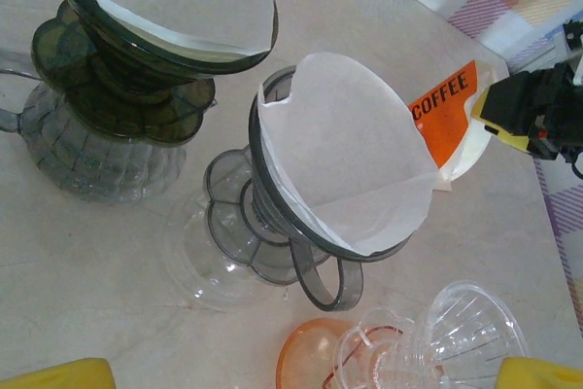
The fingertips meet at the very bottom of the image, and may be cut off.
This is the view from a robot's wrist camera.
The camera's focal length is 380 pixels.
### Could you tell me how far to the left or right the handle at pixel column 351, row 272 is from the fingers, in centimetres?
2 cm right.

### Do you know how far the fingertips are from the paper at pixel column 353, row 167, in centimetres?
~15 cm.

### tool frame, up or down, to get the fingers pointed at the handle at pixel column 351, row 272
Down.

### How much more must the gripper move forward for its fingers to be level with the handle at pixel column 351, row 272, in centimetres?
~8 cm.

